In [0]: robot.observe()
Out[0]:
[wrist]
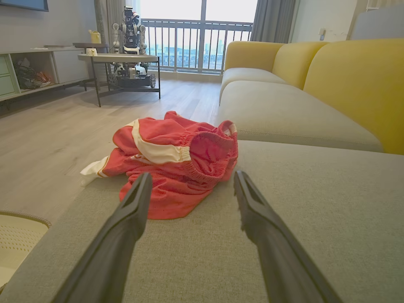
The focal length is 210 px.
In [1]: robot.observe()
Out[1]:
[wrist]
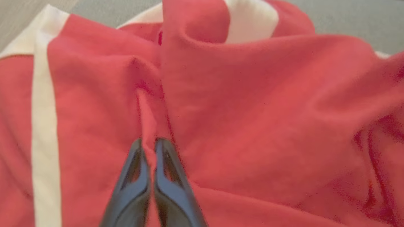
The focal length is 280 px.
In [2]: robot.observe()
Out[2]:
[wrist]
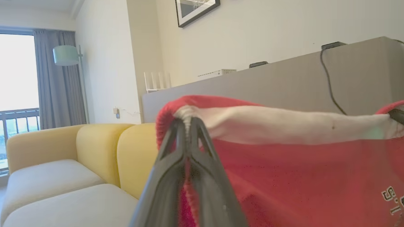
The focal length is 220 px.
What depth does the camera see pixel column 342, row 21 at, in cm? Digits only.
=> 91.2
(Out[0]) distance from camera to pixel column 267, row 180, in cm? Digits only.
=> 36.6
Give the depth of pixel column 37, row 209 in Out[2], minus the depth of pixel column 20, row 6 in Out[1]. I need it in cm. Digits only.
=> 24.7
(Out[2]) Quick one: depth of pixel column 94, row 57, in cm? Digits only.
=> 255.2
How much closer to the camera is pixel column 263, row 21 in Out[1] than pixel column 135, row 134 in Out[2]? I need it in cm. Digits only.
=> 108.6
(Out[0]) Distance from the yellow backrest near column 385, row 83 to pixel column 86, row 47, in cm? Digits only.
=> 306.1
